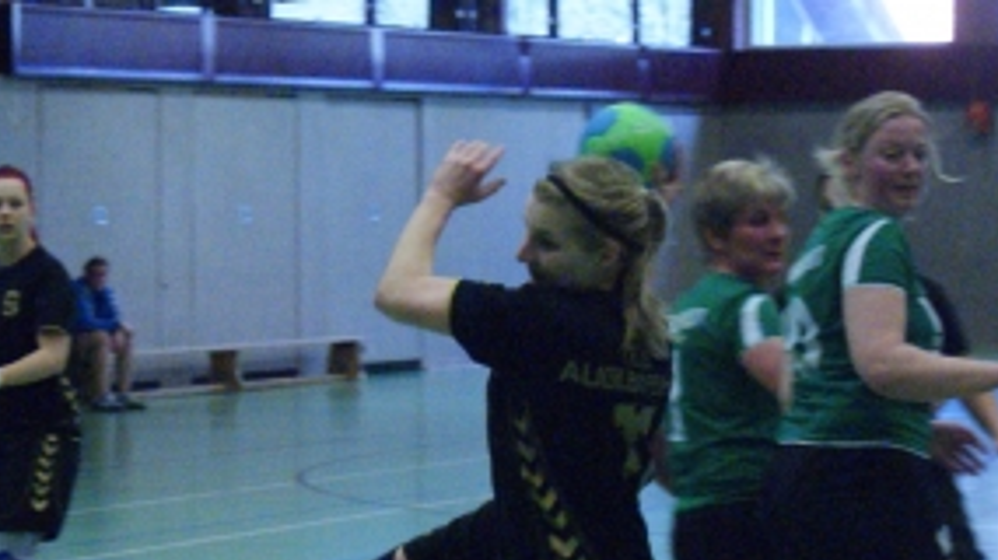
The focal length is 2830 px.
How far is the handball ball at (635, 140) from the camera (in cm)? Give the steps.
Edge pixels: (586, 121), (680, 165)
True span ≈ 24.3 cm
Span in the image = √((680 - 586)² + (165 - 121)²) = 104 px
Distance from the camera = focal length · true span / span in the image = 2830 · 24.3 / 104 = 661.2 cm
